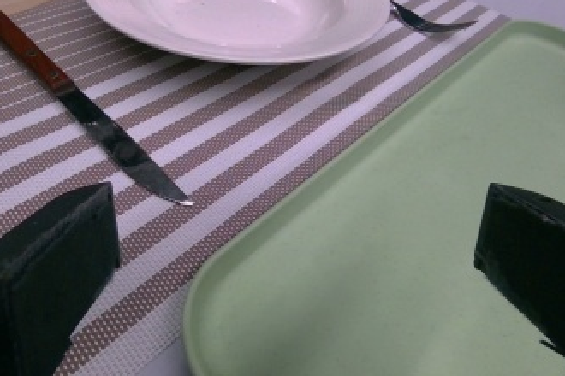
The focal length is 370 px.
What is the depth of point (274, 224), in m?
0.17
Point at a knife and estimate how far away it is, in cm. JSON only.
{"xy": [134, 159], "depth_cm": 18.6}
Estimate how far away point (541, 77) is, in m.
0.28
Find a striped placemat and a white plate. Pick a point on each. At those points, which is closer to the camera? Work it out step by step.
Striped placemat: pixel (242, 127), depth: about 21.2 cm
White plate: pixel (249, 14), depth: about 27.9 cm
Comparison: 21.2 < 27.9
Closer: striped placemat
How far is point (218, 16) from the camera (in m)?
0.27
